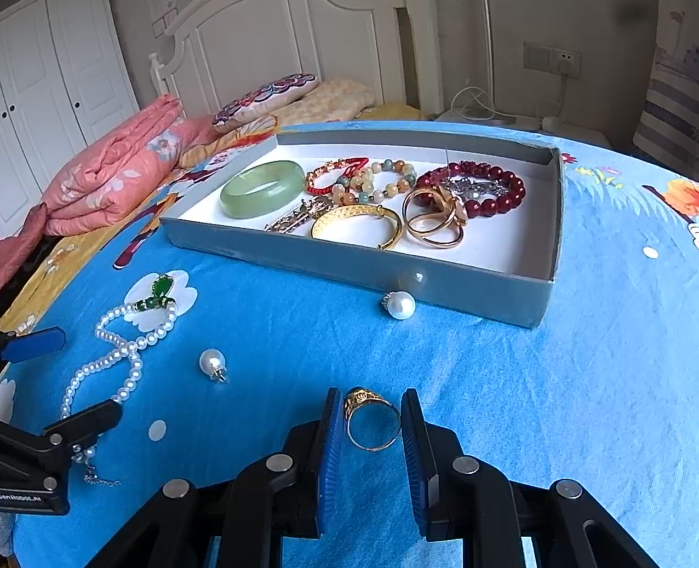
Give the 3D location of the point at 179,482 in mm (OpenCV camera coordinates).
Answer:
(-43, 47, 64)

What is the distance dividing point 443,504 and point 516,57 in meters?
1.120

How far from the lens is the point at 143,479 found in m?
0.124

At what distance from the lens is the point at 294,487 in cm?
7.0

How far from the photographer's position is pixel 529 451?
0.105 metres

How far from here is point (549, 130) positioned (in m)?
0.722

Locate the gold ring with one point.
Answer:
[372, 419]

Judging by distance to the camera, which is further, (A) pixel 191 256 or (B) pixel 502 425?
(A) pixel 191 256

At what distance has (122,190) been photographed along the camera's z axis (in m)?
0.861

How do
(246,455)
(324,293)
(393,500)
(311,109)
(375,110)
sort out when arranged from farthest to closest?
(375,110) > (311,109) > (324,293) > (246,455) > (393,500)

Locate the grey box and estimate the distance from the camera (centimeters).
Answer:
[544,294], 12.6 centimeters

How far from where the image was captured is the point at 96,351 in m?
0.200

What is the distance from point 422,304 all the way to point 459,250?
0.048 meters

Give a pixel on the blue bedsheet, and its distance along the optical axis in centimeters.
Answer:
(560, 393), 11.8 centimeters

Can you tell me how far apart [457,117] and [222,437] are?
3.265ft

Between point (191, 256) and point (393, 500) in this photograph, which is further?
point (191, 256)

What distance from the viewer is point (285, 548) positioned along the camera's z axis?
0.096 metres

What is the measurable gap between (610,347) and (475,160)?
7.58 inches

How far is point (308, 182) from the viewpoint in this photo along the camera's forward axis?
0.916ft

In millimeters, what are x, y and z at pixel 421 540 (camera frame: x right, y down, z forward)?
(24, 88, 90)
